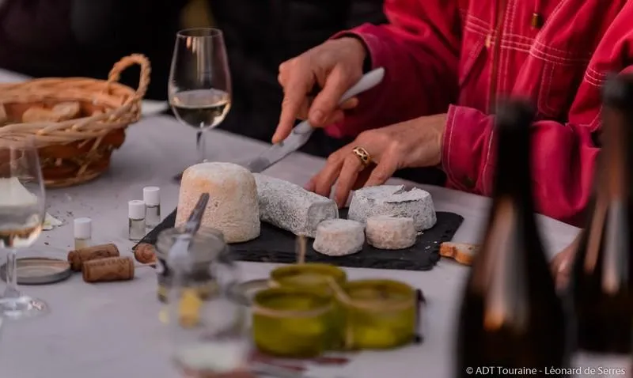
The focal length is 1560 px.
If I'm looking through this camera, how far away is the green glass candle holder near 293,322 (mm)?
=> 1301 millimetres.
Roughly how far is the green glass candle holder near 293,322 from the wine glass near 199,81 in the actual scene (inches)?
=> 22.4 inches.
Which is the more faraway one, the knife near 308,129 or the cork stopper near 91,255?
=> The knife.
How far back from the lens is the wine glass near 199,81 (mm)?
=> 1806 millimetres.
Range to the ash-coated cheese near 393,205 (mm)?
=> 1613 millimetres.
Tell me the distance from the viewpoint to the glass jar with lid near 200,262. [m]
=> 1.204 metres.
